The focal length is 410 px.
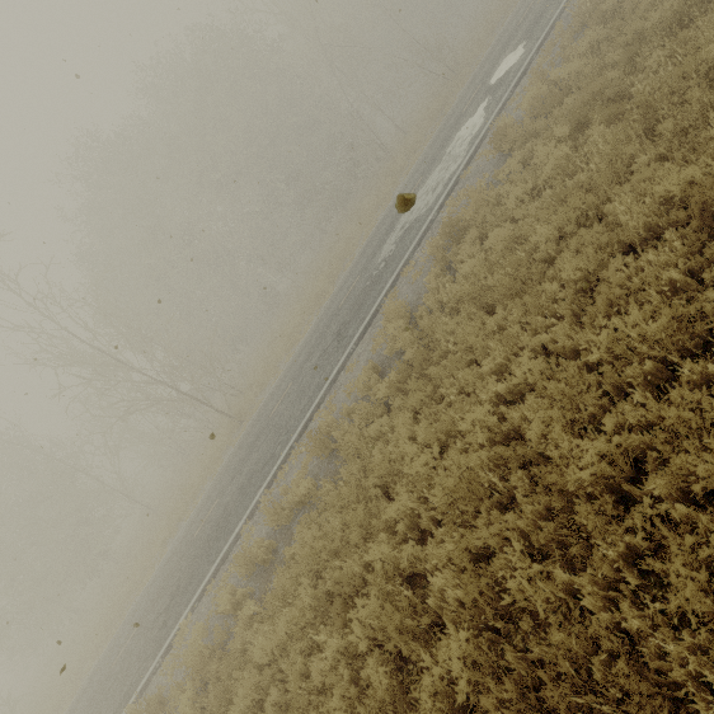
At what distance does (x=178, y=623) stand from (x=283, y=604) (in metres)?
6.14

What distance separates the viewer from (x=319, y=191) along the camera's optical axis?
3124 centimetres

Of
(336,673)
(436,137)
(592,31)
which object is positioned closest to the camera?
(336,673)

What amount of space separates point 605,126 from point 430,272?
13.5 feet

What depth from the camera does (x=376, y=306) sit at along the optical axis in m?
12.4

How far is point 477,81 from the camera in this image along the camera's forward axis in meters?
19.0

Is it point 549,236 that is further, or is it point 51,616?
point 51,616

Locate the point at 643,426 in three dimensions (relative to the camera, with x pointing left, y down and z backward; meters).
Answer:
(-2.71, 0.66, -3.94)

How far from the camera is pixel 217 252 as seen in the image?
30594mm

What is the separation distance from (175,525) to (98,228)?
2135 centimetres

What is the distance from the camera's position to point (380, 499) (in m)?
6.70

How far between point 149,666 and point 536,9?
1052 inches

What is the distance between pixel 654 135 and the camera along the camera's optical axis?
6.45 m

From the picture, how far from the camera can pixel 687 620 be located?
2.96 m

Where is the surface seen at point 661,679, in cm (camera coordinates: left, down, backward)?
(-201, 214, -270)

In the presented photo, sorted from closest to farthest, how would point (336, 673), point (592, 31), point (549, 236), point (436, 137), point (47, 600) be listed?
point (336, 673), point (549, 236), point (592, 31), point (436, 137), point (47, 600)

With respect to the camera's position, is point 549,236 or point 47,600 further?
point 47,600

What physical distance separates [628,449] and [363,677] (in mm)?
3805

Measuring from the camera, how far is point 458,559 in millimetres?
4408

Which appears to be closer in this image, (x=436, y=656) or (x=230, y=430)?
(x=436, y=656)

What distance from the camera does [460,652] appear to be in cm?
359
